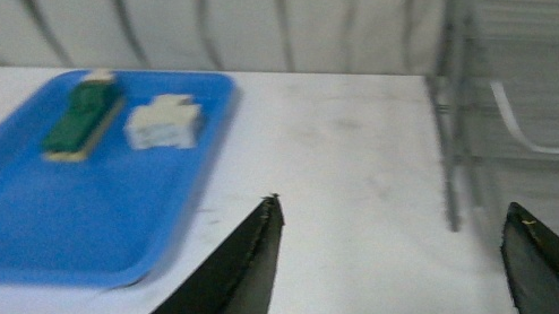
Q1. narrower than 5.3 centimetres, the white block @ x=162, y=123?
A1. Nope

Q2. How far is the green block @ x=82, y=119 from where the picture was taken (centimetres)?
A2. 56.3 centimetres

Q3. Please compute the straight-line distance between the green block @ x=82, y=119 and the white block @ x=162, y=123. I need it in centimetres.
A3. 11.1 centimetres

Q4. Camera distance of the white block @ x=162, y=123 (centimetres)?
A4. 54.3 centimetres

